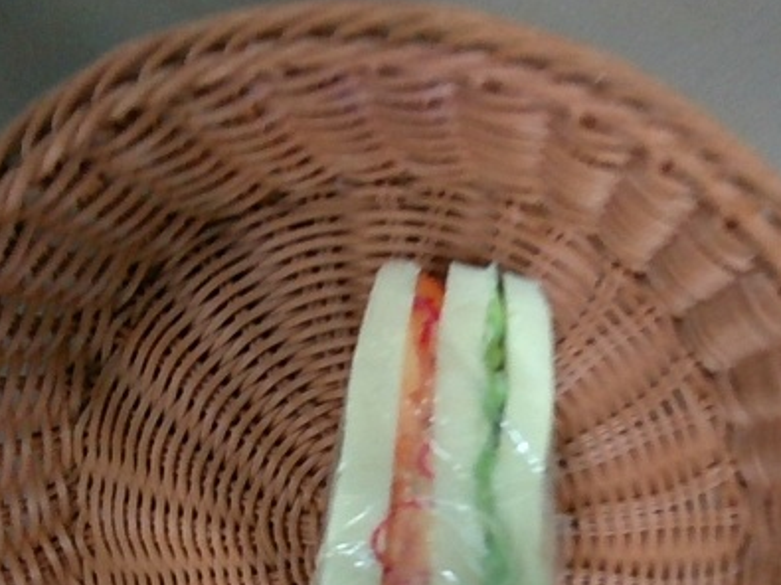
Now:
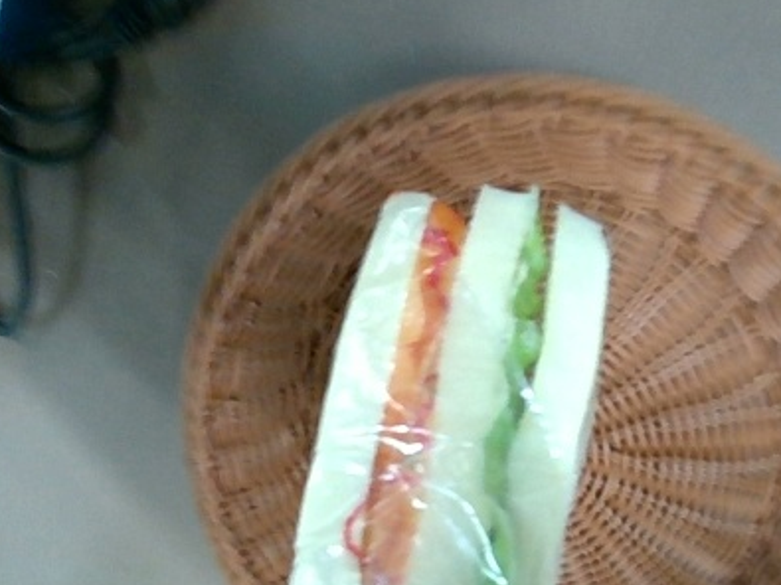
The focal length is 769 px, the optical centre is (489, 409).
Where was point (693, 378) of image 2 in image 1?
[626, 465]
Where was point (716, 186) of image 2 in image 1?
[693, 209]
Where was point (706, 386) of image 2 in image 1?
[643, 477]
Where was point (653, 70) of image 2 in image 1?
[603, 49]
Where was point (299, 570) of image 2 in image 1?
moved
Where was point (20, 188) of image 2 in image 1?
out of view
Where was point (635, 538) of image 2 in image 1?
out of view
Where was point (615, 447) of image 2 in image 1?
hidden
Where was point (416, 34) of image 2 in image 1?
out of view
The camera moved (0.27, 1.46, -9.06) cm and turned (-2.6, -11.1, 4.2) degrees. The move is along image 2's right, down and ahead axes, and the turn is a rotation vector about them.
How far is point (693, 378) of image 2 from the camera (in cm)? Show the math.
Same point in image 1: (626, 465)
Lens distortion: small
With the camera's turn undone = (626, 465) rotated by (2.6, 11.1, -4.2) degrees = (789, 416)
Shift in x = 789 − 693 = 96 px
Pixels from centre = 789 − 489 = 300 px
Depth = (focal length × move right − pixels from centre × move ahead) ÷ shift = (769 × 0.27 − 300 × (-9.06)) ÷ 96 = (207.63 − (-2718)) ÷ 96 = 2925.63 ÷ 96 = 30.5 cm
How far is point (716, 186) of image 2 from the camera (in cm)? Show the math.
Same point in image 1: (693, 209)
Lens distortion: small
With the camera's turn undone = (693, 209) rotated by (2.6, 11.1, -4.2) degrees = (849, 133)
Shift in x = 849 − 716 = 133 px
Pixels from centre = 849 − 489 = 360 px
Depth = (focal length × move right − pixels from centre × move ahead) ÷ shift = (769 × 0.27 − 360 × (-9.06)) ÷ 133 = (207.63 − (-3261.6)) ÷ 133 = 3469.23 ÷ 133 = 26.1 cm
